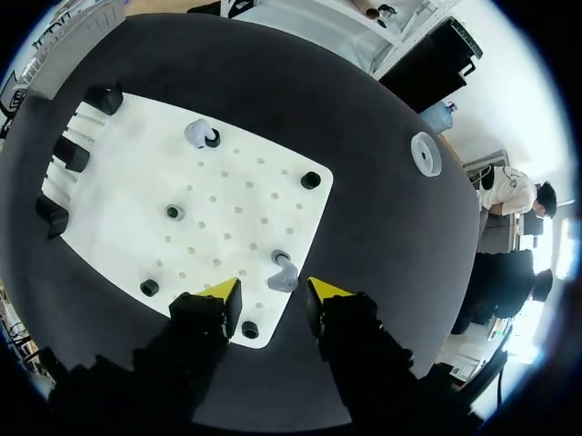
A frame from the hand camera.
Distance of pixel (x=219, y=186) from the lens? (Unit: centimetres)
13.3 cm
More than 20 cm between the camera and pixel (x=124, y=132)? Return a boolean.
false
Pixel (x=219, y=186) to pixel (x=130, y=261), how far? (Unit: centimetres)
9.3 cm
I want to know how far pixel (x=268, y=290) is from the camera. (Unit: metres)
0.133 m
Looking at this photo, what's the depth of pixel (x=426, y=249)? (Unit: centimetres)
18.3 cm
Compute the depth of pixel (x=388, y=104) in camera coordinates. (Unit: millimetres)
193 mm
